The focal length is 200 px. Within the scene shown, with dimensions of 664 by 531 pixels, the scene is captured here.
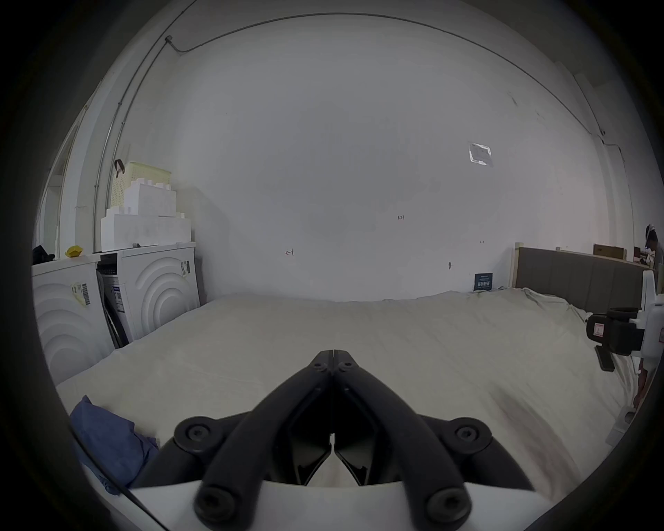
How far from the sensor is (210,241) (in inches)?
43.48

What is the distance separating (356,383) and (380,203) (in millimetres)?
1091

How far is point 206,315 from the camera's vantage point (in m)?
0.744

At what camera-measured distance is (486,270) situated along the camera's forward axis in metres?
1.090

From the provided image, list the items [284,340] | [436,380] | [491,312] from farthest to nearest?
[491,312] > [284,340] > [436,380]

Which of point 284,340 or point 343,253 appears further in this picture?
point 343,253

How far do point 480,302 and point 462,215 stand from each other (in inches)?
21.92

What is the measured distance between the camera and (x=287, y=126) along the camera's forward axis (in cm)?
99.2

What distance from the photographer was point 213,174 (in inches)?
41.01

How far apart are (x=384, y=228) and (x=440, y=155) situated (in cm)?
63.6

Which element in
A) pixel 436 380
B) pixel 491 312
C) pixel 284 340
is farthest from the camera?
pixel 491 312

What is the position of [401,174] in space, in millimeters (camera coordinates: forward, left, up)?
(1027, -405, 539)

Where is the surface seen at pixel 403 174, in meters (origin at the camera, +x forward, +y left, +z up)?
(1.026, -0.416, 0.543)

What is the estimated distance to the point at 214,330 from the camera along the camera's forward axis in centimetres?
62.2

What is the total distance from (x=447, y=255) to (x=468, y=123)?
1.027 metres

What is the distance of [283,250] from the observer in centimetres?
110.0

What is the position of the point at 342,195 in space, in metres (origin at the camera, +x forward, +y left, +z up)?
(1.051, -0.058, 0.398)

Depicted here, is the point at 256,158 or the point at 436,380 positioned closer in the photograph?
the point at 436,380

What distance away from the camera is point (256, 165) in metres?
1.031

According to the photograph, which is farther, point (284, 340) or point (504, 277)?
point (504, 277)

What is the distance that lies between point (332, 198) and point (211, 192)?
0.795m

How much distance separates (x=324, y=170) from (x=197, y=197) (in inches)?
33.75

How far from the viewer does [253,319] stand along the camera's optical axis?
75.3 centimetres
